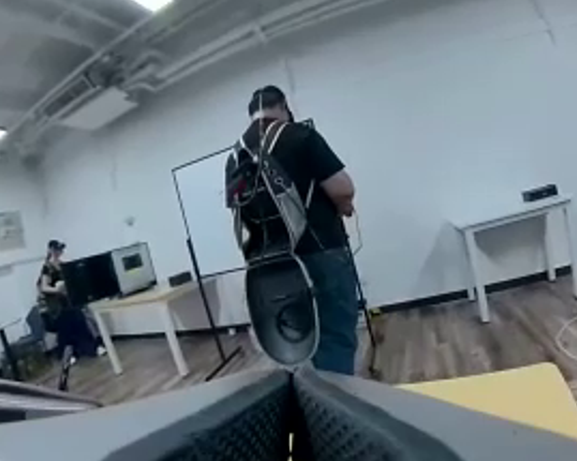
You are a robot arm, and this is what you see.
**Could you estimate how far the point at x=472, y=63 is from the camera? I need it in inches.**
105.9 in

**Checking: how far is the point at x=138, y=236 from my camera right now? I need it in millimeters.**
4118 mm

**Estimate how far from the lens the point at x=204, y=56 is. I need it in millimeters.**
3142 mm

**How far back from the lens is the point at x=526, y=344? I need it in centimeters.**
182.0 cm

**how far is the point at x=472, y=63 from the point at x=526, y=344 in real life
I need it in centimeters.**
254.9 cm

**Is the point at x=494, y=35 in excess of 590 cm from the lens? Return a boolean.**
False

